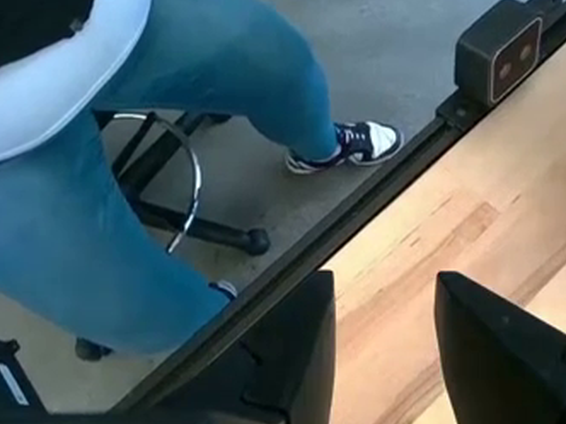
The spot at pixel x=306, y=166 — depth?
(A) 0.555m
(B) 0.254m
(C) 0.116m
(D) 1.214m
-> (D) 1.214m
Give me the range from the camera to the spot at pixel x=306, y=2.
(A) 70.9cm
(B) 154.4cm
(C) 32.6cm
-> (B) 154.4cm
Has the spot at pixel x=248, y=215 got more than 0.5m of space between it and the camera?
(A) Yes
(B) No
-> (A) Yes
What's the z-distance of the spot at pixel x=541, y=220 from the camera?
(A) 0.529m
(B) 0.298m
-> (B) 0.298m
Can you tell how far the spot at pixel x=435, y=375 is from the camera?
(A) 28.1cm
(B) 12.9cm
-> (A) 28.1cm
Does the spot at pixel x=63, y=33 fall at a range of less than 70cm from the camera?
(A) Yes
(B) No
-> (A) Yes
